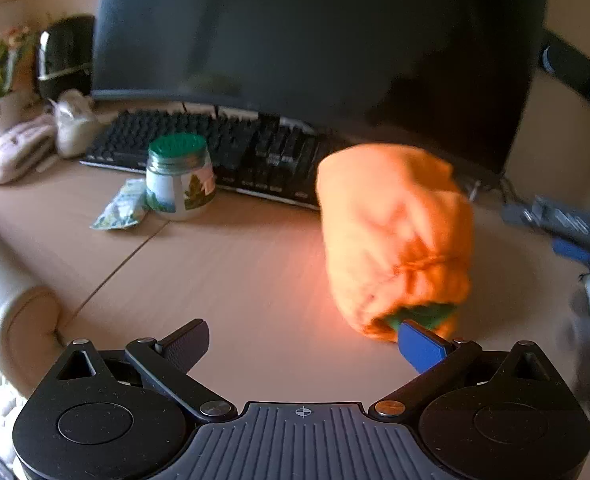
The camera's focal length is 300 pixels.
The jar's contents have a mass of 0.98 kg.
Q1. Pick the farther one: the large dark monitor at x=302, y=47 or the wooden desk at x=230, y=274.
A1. The large dark monitor.

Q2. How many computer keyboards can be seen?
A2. One keyboard

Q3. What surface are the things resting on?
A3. They are resting on a light wood-toned desk.

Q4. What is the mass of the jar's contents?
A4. The jar's contents have a mass of 0.98 kg.

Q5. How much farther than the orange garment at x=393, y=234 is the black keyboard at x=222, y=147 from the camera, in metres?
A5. 0.167 meters.

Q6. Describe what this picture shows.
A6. A black gripper reaches toward a bundled orange cloth item on a desk, with a jar, a small packet, a black keyboard and a large dark screen behind it.

